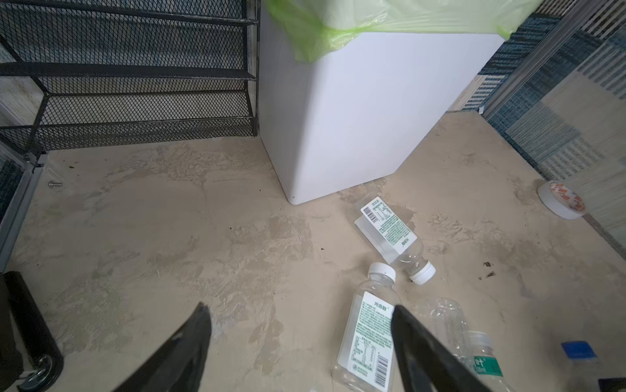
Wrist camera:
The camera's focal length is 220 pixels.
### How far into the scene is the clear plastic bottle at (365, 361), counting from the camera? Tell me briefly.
Roughly 27 centimetres.

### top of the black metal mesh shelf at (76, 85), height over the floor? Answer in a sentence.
Its top is 10 centimetres up.

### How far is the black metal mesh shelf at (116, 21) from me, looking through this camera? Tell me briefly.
32 centimetres or so.

